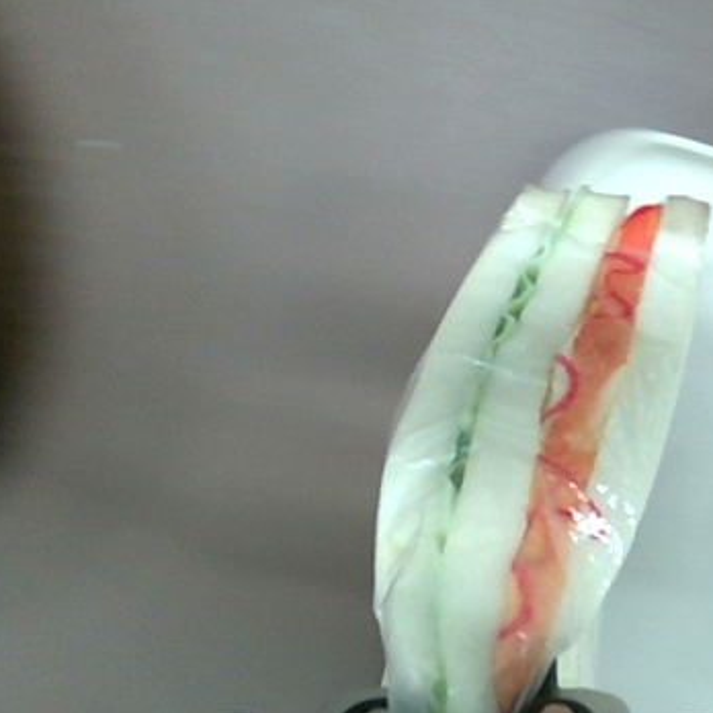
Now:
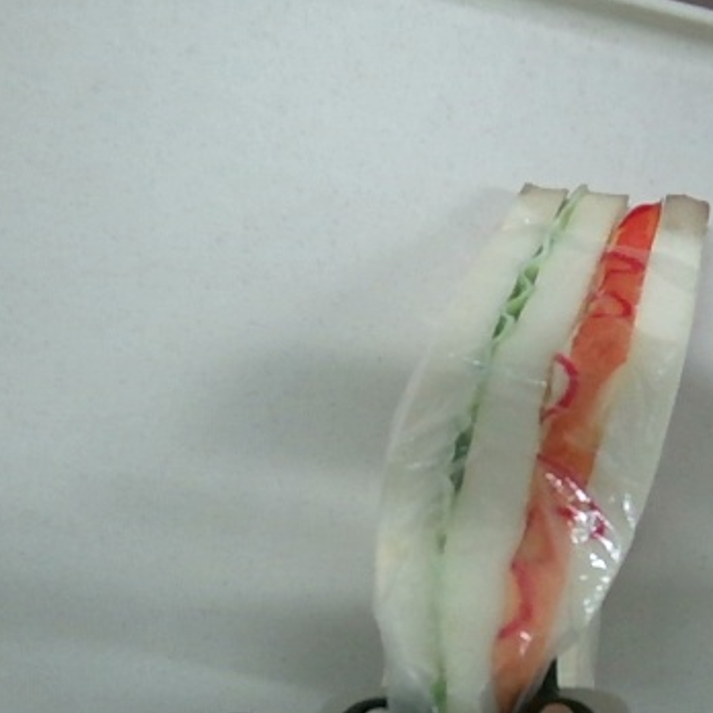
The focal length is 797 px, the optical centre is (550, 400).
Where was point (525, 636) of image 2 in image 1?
moved
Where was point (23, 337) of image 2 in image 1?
hidden
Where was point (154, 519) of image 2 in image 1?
[650, 582]
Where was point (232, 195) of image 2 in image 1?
out of view
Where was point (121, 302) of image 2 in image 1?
hidden
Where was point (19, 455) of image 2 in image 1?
hidden
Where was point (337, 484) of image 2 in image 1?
out of view
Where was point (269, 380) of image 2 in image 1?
out of view
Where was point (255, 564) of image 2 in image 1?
out of view
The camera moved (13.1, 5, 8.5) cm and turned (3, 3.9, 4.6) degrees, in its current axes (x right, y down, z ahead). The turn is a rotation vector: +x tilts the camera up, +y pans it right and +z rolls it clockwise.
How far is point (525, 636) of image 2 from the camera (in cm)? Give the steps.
In image 1: it moved, so can't triangulate
Depth ≈ 11.7 cm
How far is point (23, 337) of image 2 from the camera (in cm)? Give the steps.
In image 1: hidden, so can't triangulate
Depth ≈ 20.3 cm
